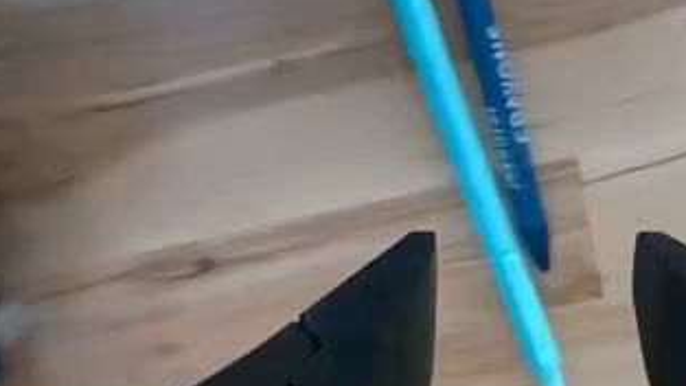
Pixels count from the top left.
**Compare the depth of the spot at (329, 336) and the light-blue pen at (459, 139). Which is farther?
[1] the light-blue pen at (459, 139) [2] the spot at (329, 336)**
[1]

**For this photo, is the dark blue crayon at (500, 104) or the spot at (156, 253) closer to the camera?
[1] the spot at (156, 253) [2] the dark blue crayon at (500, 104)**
[2]

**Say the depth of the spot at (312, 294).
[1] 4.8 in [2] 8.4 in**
[2]

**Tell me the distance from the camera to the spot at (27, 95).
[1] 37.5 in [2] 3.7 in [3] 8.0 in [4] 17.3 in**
[3]

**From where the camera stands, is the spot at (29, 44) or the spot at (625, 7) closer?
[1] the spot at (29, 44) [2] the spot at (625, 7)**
[2]

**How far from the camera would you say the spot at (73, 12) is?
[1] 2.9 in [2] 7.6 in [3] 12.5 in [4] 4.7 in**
[2]

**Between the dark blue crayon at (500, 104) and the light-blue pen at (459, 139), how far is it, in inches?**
0.6 in

